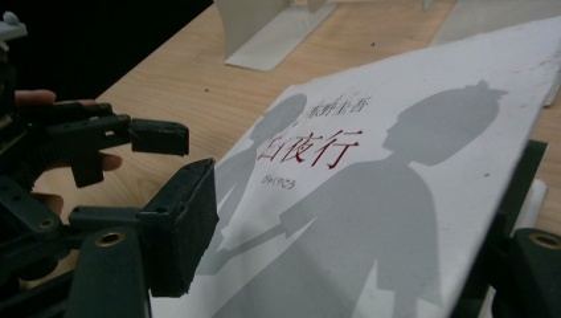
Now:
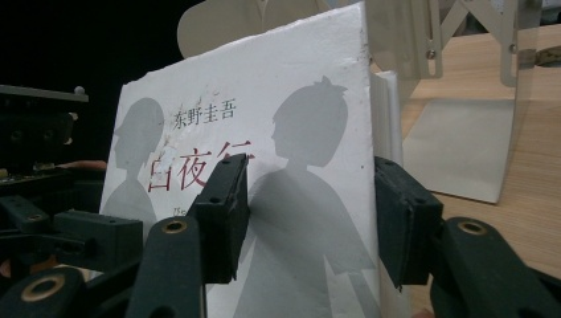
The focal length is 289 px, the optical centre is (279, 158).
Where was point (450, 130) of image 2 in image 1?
[488, 27]
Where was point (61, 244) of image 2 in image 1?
moved
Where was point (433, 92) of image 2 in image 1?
out of view
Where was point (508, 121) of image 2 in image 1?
out of view
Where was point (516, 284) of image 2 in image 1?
on the gripper
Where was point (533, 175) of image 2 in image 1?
out of view
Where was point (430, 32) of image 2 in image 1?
out of view
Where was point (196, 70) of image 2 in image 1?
moved
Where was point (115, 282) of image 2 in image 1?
on the gripper
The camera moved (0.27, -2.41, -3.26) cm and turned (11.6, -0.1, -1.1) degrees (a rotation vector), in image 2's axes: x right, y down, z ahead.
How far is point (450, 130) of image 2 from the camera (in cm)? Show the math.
In image 1: (488, 27)
Lens distortion: small
Corrected for the turn = (488, 27) rotated by (-11.6, 0.1, 1.1) degrees = (477, 96)
Disparity in y = 96 − 130 = -34 px
Pixels from centre = 96 − 158 = -62 px
Depth = (focal length × move down − pixels from centre × move ahead) ÷ disparity = (289 × (-2.41) − (-62) × (-3.26)) ÷ (-34) = (-696.49 − 202.12) ÷ (-34) = -898.61 ÷ (-34) = 26.4 cm
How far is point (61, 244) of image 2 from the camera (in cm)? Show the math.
In image 1: it moved, so can't triangulate
Depth ≈ 12.0 cm
